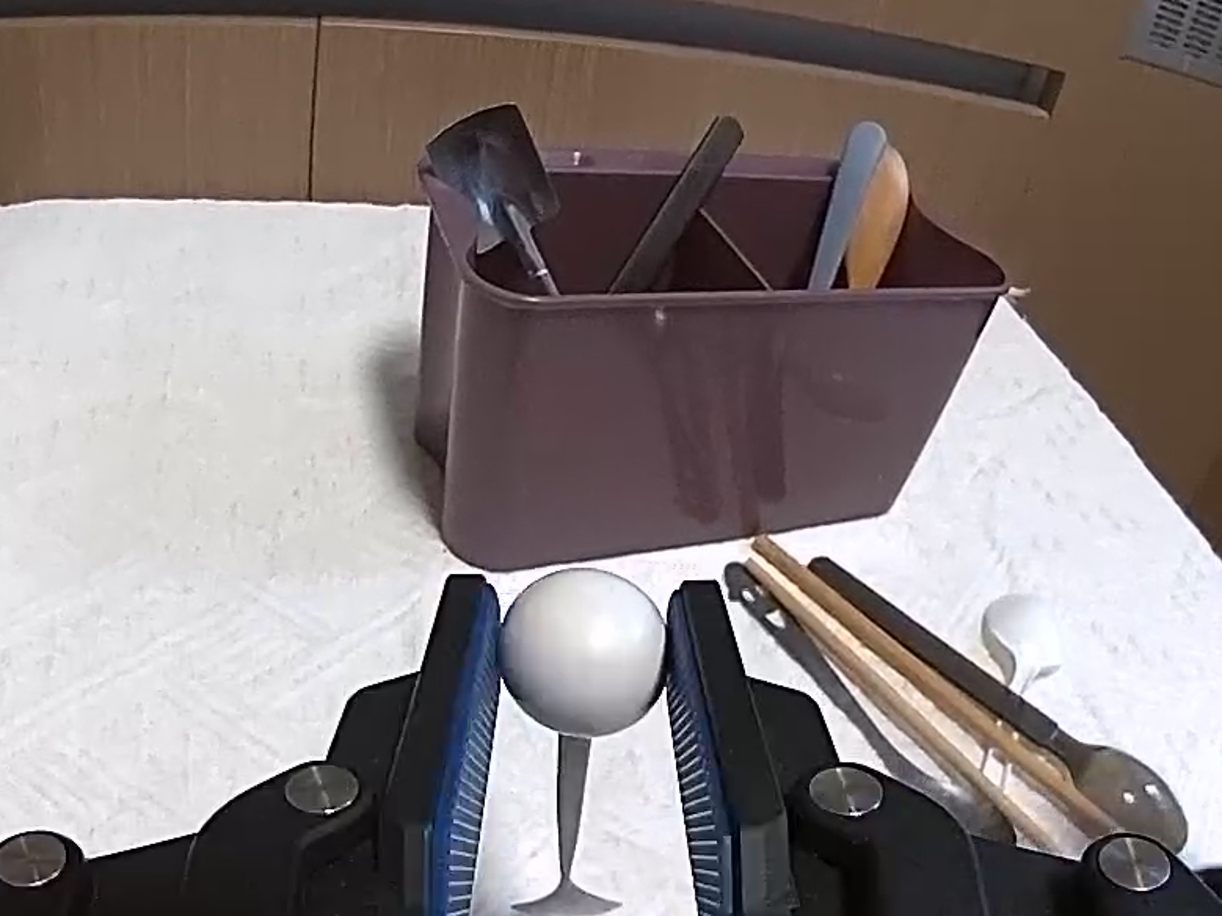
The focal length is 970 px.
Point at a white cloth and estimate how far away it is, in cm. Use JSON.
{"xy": [123, 537], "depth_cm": 28.2}
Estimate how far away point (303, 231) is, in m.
0.457
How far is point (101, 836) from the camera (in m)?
0.200
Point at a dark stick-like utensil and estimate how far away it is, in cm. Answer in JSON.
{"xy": [1108, 778], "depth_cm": 25.4}
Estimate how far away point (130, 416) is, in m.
0.328
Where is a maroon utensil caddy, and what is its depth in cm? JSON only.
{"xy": [733, 402], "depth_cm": 28.8}
